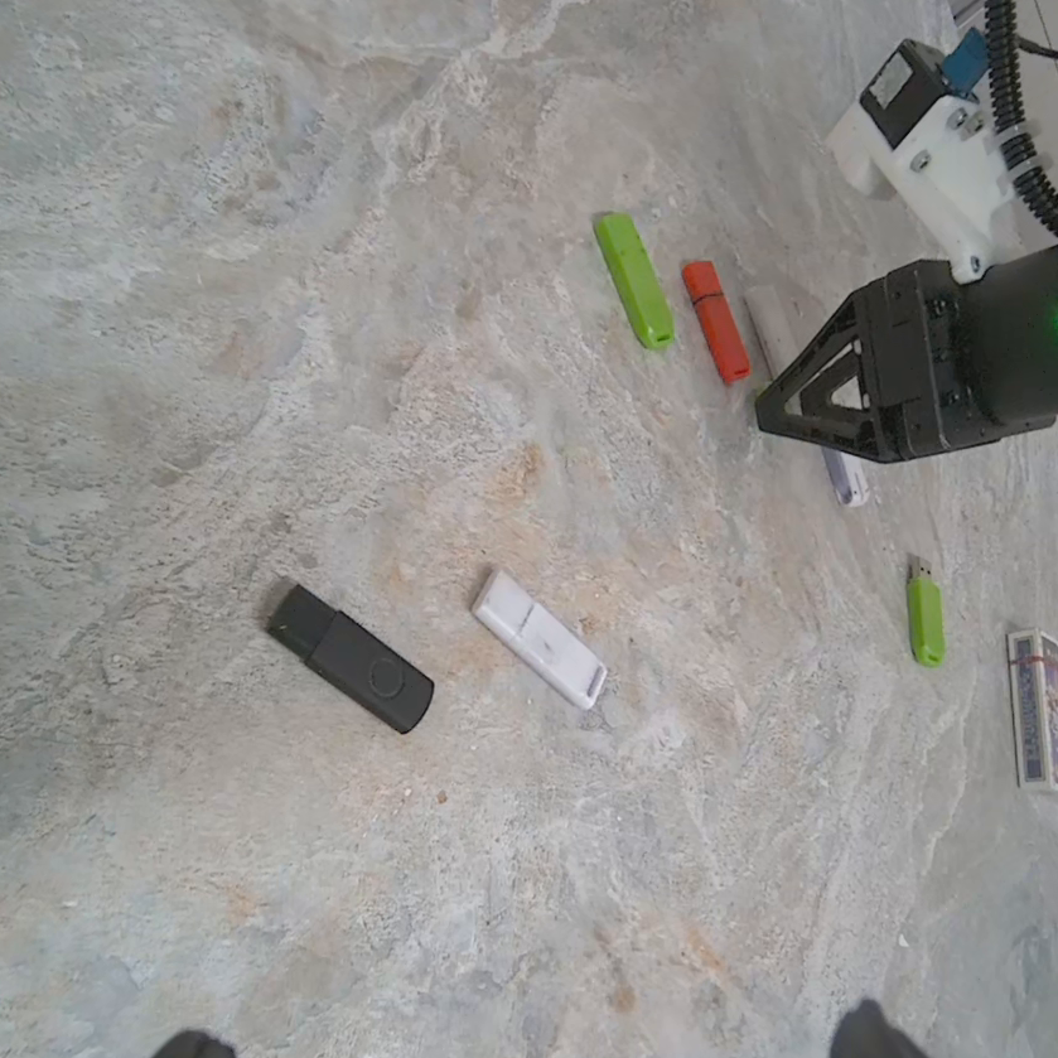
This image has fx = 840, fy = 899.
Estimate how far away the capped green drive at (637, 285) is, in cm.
34.2
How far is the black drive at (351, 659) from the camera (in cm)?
23.9
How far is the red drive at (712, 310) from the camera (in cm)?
37.1
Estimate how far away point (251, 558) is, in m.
0.243
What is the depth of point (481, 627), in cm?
28.5
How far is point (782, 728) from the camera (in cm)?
36.5
